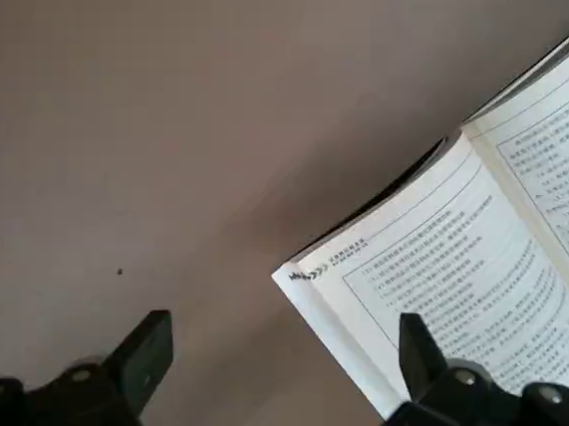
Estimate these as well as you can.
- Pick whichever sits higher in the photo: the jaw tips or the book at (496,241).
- the book at (496,241)
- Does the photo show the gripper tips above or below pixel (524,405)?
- above
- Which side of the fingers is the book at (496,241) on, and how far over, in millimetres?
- 125 millimetres to the right
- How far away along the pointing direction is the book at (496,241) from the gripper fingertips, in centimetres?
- approx. 9.0 centimetres
